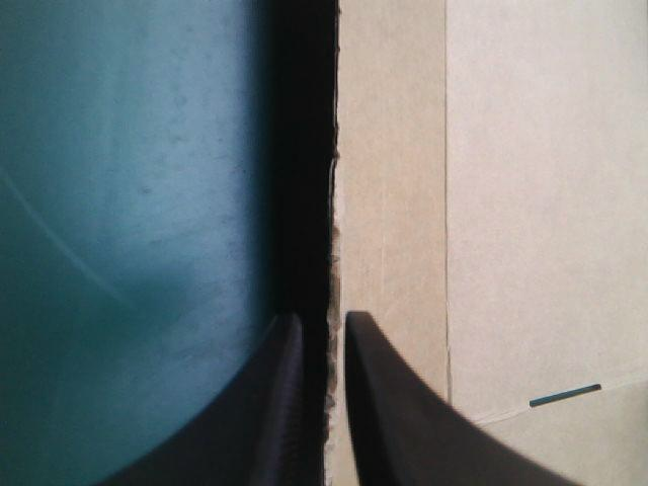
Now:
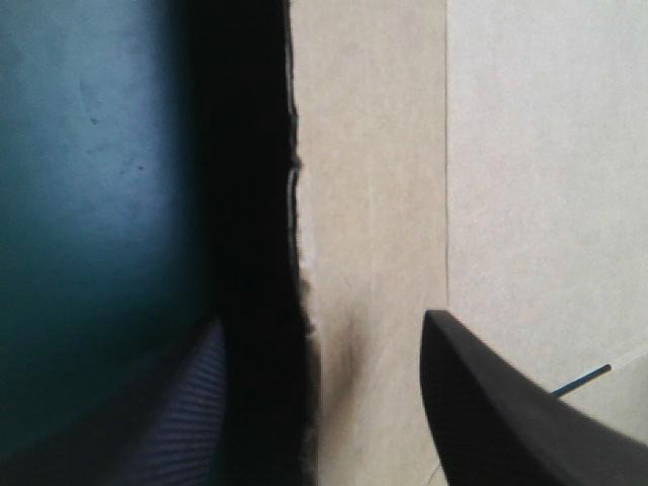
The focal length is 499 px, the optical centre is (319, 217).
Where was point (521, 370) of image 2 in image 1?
[513, 370]
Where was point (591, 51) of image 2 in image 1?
[569, 120]
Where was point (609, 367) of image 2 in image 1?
[599, 386]
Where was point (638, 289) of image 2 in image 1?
[626, 321]
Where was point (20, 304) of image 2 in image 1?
[158, 245]
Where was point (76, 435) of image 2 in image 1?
on the gripper
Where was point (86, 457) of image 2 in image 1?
on the gripper
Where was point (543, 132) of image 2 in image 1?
[528, 177]
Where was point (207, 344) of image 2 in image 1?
on the gripper
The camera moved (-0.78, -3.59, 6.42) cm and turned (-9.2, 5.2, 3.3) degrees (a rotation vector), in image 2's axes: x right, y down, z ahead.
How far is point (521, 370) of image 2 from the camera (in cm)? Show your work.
In image 1: (513, 370)
Lens distortion: small
Corrected for the turn = (513, 370) rotated by (9.2, -5.2, -3.3) degrees = (463, 273)
Disparity in y = 273 - 370 = -97 px
Pixels from centre = 273 - 217 = 56 px
Depth = (focal length × move down - pixels from centre × move ahead) / disparity = (499 × (-3.59) - 56 × 6.42) / (-97) = (-1791.41 - 359.52) / (-97) = -2150.93 / (-97) = 22.2 cm
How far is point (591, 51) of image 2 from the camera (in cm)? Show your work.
In image 1: (569, 120)
Lens distortion: small
Corrected for the turn = (569, 120) rotated by (9.2, -5.2, -3.3) degrees = (517, 26)
Disparity in x = 517 - 591 = -74 px
Pixels from centre = 517 - 319 = 198 px
Depth = (focal length × move right - pixels from centre × move ahead) / disparity = (499 × (-0.78) - 198 × 6.42) / (-74) = (-389.22 - 1271.16) / (-74) = -1660.38 / (-74) = 22.4 cm
